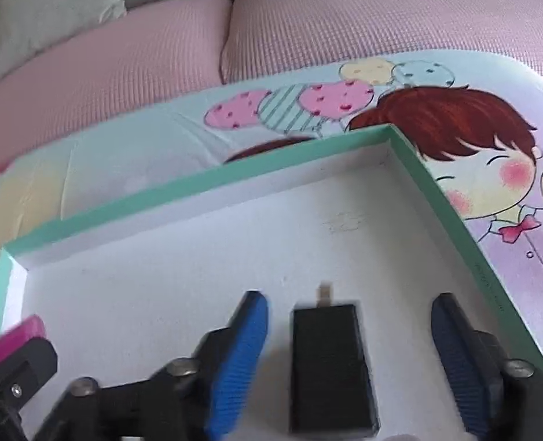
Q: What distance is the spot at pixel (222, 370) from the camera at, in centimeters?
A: 8.1
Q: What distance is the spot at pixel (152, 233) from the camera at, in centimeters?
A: 22.5
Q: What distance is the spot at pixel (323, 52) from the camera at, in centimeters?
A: 38.0
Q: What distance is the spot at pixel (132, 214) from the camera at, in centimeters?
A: 21.8
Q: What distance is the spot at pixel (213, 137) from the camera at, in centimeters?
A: 27.8
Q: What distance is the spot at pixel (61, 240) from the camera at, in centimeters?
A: 21.8
